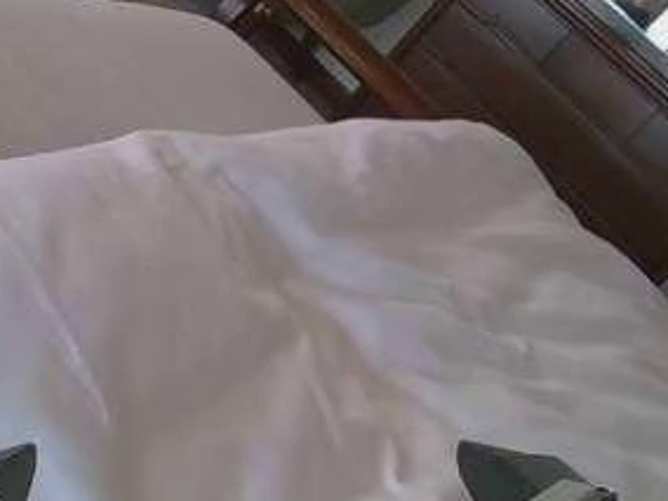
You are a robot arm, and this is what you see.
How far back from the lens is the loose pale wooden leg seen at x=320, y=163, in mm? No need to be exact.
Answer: I don't see a loose pale wooden leg.
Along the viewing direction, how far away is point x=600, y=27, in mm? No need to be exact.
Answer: 2956 mm.
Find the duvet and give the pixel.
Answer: x=219, y=306
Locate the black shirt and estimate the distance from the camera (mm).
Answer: I don't see any black shirt in this image.
